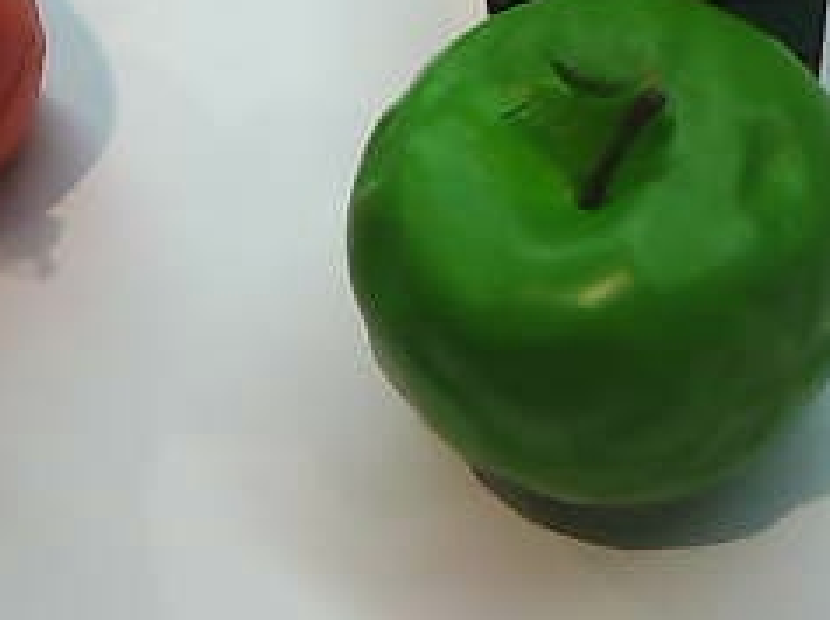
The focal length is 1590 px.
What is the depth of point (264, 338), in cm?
31.0
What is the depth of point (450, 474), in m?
0.29
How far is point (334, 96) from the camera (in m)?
0.33
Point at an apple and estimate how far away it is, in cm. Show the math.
Pixel: (611, 208)
Endpoints: (427, 423), (793, 57)
Apparent size = √((793 − 427)² + (423 − 57)²) = 518 px
True size ≈ 7.7 cm
Distance from the camera = focal length × true size ÷ apparent size = 1590 × 7.7 ÷ 518 = 23.6 cm
